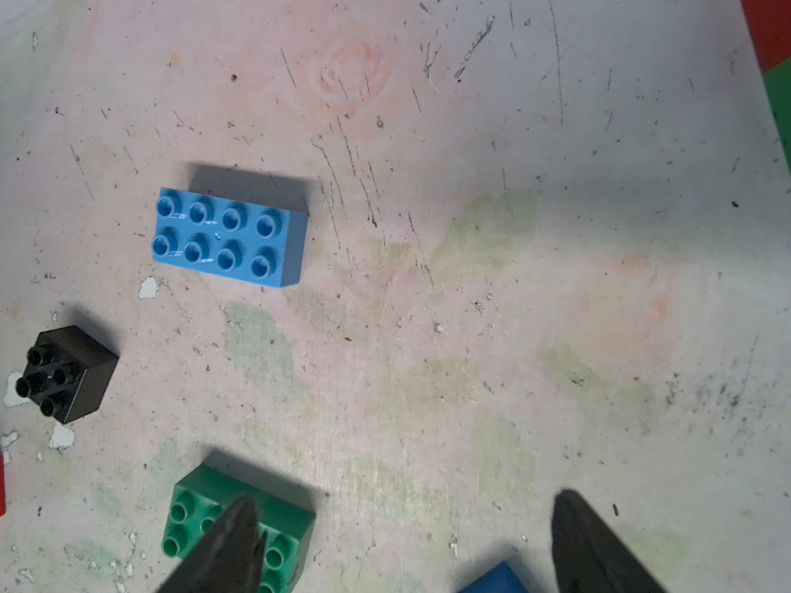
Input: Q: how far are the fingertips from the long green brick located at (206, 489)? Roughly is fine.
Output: 16 centimetres.
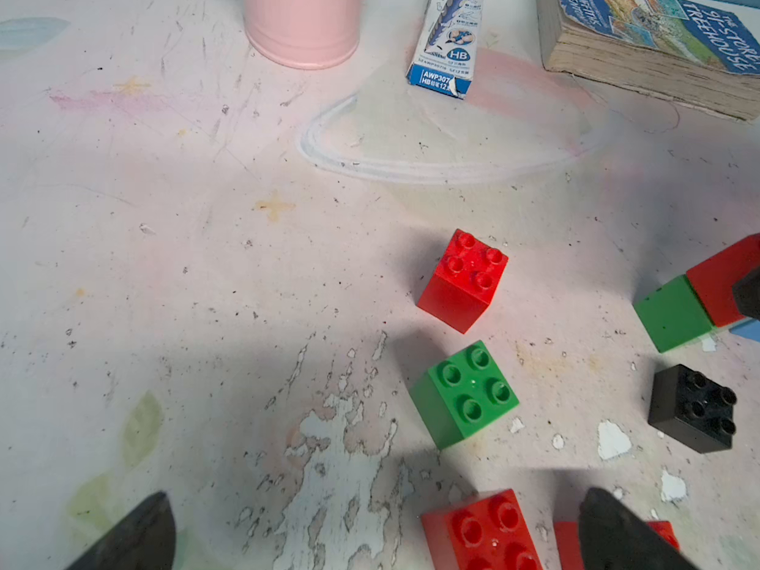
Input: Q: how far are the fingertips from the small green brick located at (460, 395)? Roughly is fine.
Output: 10 centimetres.
